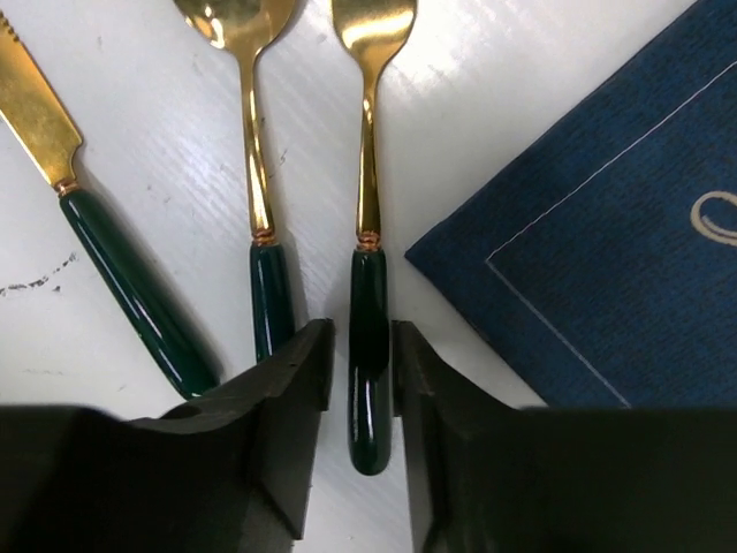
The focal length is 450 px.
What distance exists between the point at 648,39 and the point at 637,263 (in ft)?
0.199

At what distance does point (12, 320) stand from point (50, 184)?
63mm

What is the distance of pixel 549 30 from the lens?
119mm

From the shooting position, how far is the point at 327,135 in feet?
0.439

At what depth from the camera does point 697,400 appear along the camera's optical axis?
0.143 meters

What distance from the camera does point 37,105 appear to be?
0.140 m

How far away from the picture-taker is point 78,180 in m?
0.148

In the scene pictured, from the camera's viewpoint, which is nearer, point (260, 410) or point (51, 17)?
point (260, 410)

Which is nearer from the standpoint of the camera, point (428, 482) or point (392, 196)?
point (428, 482)

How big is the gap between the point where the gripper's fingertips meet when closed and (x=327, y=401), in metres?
0.027

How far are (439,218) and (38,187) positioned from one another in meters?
0.134

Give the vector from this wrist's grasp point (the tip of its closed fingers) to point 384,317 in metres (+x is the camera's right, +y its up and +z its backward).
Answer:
(0.008, 0.005, 0.005)

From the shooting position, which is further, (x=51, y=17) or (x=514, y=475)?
(x=51, y=17)

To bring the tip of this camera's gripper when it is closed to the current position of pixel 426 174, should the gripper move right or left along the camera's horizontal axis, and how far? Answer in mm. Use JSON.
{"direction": "right", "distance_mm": 20}

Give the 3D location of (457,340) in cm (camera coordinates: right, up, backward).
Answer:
(2.6, -2.2, -14.9)

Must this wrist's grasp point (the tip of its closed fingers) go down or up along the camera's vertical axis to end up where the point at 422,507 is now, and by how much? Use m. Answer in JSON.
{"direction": "down", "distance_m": 0.025}

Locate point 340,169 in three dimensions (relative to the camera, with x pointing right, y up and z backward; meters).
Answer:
(-0.012, 0.031, -0.137)

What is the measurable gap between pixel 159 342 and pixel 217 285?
2.7 cm

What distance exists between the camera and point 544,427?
0.033 m

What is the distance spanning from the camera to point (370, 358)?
0.145m

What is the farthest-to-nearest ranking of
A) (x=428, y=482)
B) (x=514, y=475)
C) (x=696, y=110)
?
(x=696, y=110), (x=428, y=482), (x=514, y=475)

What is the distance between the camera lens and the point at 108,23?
131mm

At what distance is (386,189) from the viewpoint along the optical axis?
136mm

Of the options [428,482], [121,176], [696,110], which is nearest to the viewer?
[428,482]

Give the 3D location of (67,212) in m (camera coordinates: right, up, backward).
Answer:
(-0.099, 0.019, -0.142)

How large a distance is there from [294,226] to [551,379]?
0.318 feet
